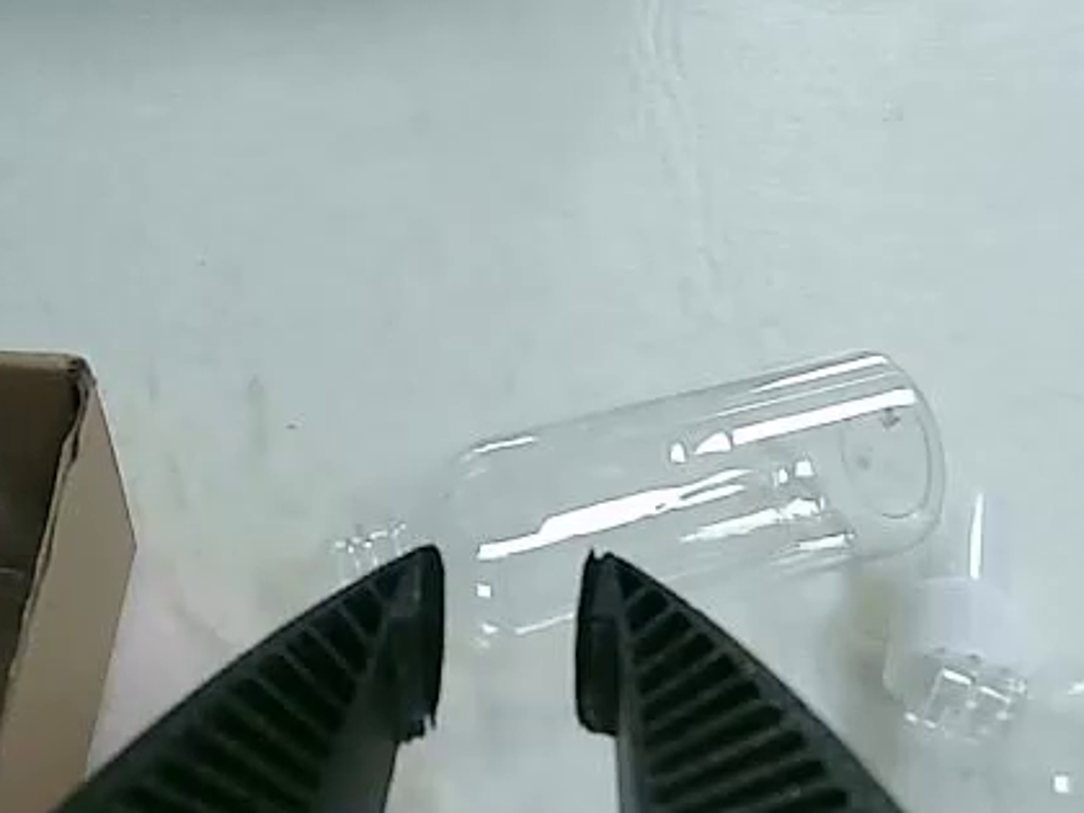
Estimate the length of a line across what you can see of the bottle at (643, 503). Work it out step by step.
Real size ≈ 13.4 cm
Endpoints: (341, 571), (938, 437)
Size in the image = √((938 - 341)² + (571 - 437)²) = 612 px
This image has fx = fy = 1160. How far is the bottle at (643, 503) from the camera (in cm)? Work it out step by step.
Depth = focal length · real size / size in the image = 1160 · 13.4 / 612 = 25.4 cm
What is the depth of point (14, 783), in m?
0.16
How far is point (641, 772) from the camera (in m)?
0.10
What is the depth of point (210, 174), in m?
0.30
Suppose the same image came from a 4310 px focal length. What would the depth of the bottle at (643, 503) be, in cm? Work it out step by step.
Depth = focal length · real size / size in the image = 4310 · 13.4 / 612 = 94.4 cm
